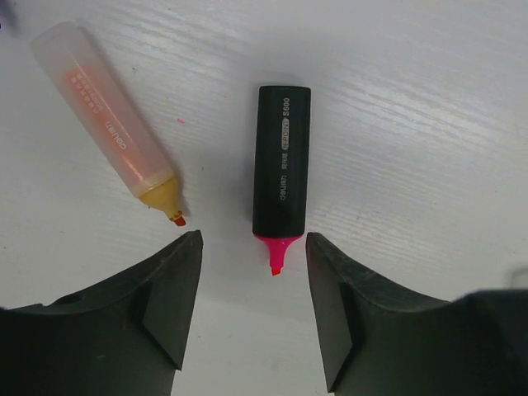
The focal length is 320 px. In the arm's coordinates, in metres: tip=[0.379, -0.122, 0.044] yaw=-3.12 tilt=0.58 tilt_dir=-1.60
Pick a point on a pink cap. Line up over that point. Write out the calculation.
Pink cap: at (277, 245)
Spot straight below the gripper: (253, 225)
Gap right in the picture ≈ 0.013 m
Gap up in the picture ≈ -0.011 m
Picture right, in the arm's axes = (cos(yaw), sin(yaw)) = (cos(-3.12), sin(-3.12)) = (-1.000, -0.022)
Picture up, in the arm's axes = (-sin(yaw), cos(yaw)) = (0.022, -1.000)
Move = gap right · picture right + gap up · picture up = 0.013 · (-1.000, -0.022) + (-0.011) · (0.022, -1.000) = (-0.013, 0.011) m
Target = tip + move = (0.379, -0.122) + (-0.013, 0.011) = (0.366, -0.111) m
Length of the move = √((-0.013)² + 0.011²) = 0.017 m
Lined up before moving (within 0.02 m)? 0.017 < 0.02, so yes
